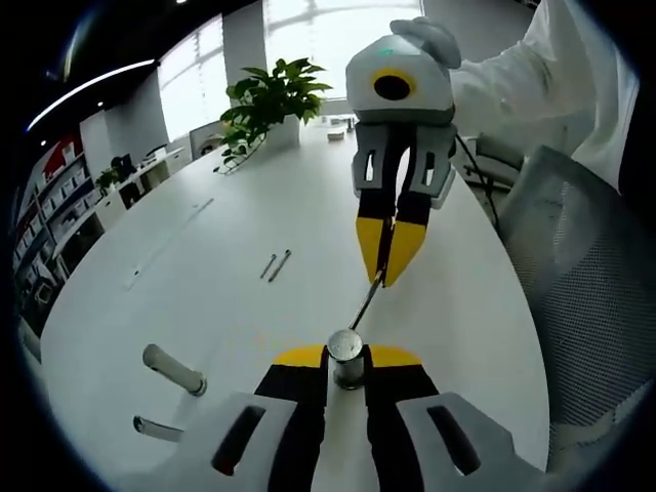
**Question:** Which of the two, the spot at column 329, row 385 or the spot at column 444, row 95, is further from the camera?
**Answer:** The more distant is the spot at column 329, row 385.

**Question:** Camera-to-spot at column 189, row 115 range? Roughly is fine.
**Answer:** Roughly 232 centimetres.

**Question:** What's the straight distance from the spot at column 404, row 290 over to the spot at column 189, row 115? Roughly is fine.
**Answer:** About 396 centimetres, straight-line.

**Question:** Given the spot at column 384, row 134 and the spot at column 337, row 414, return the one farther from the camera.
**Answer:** The spot at column 384, row 134 sits farther back.

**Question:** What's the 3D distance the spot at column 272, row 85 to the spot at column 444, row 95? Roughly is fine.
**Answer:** They're about 75 centimetres apart.

